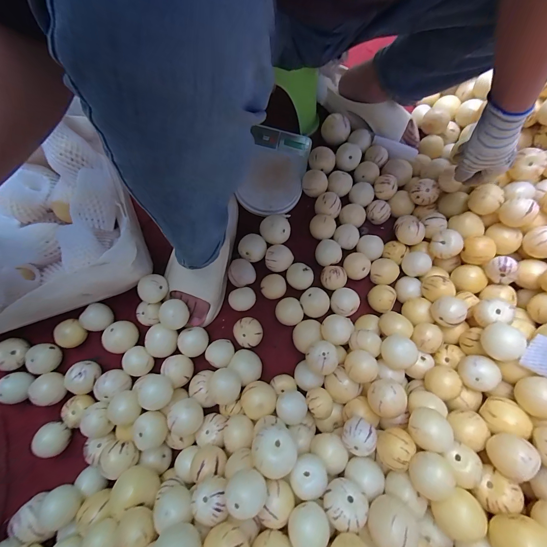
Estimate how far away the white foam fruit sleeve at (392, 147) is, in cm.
63.4
